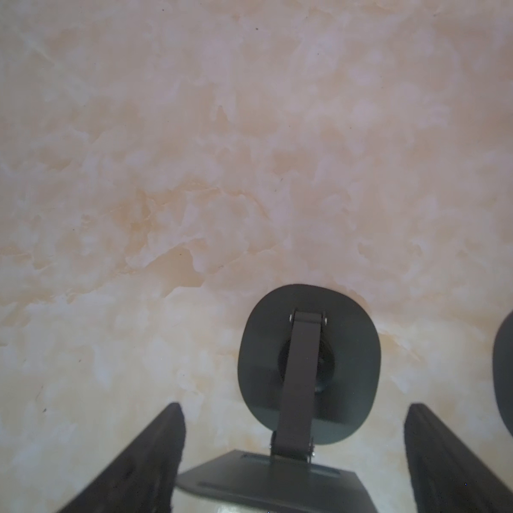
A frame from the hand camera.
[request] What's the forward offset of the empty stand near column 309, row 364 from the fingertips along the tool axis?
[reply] Approximately 4.3 cm.
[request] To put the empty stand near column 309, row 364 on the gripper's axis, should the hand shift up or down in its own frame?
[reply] Down.
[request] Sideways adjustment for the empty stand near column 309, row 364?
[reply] 0.9 cm to the right.
